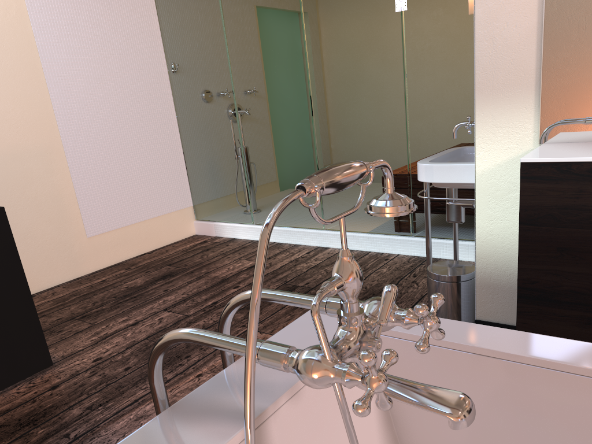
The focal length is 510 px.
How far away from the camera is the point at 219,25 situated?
12.4ft

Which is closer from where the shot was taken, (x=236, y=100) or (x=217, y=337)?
(x=217, y=337)

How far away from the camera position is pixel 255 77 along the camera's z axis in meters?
3.74

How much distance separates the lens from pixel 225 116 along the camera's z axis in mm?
4008

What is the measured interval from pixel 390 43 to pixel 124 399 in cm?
247

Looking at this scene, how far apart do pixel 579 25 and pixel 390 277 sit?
172cm

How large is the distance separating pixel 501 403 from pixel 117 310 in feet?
8.31

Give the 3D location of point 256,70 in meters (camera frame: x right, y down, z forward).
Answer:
(-0.28, -1.25, 3.72)

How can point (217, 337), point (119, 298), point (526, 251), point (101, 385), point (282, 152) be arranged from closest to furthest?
point (217, 337)
point (526, 251)
point (101, 385)
point (119, 298)
point (282, 152)

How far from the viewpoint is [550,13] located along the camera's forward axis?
5.63ft

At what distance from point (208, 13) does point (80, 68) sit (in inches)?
40.0

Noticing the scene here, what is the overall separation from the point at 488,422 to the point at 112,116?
141 inches

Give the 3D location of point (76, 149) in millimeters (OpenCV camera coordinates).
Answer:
(-1539, -653, 3593)

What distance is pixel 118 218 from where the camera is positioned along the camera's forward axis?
392cm

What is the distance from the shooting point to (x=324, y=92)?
3.46m

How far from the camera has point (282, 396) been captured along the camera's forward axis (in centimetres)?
80

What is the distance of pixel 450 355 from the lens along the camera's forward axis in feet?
3.01

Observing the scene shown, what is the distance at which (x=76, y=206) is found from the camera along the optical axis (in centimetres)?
363

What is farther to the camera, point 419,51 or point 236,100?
point 236,100

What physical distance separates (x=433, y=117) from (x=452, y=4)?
2.03ft

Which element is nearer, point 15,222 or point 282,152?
point 15,222

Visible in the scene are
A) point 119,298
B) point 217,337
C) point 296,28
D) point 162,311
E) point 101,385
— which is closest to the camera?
point 217,337

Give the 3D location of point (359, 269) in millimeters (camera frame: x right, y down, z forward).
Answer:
(75, 32, 607)
